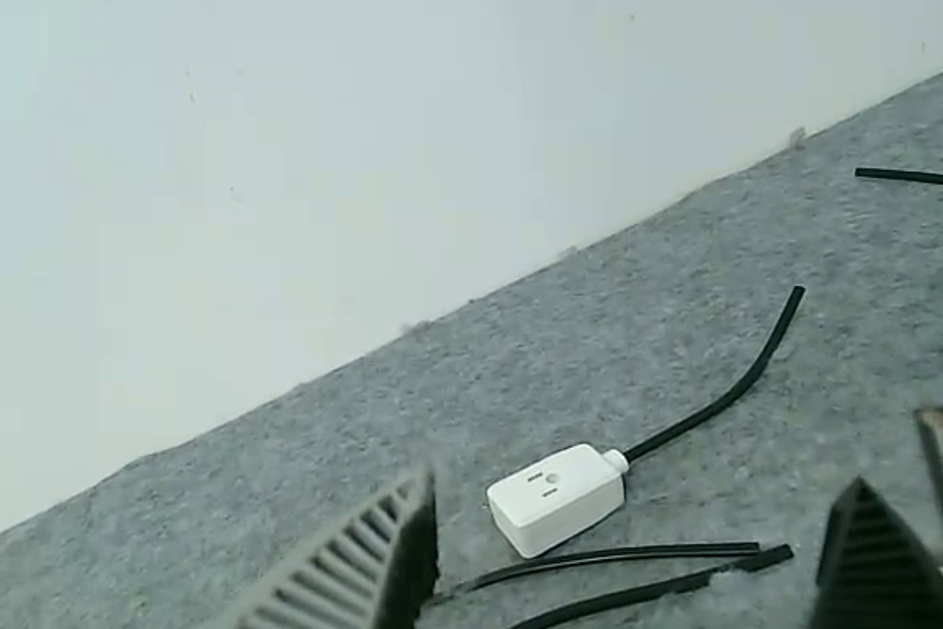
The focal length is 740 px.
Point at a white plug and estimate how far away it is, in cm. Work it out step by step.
Position in the image: (553, 500)
Edge pixels: (499, 527), (626, 463)
Size in pixels = √((626 - 499)² + (527 - 463)²) = 142 px
True size ≈ 5.9 cm
Depth = focal length · true size / size in pixels = 740 · 5.9 / 142 = 30.7 cm
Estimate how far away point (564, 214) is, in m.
0.501
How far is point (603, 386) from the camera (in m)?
0.380
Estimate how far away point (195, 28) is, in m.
0.384
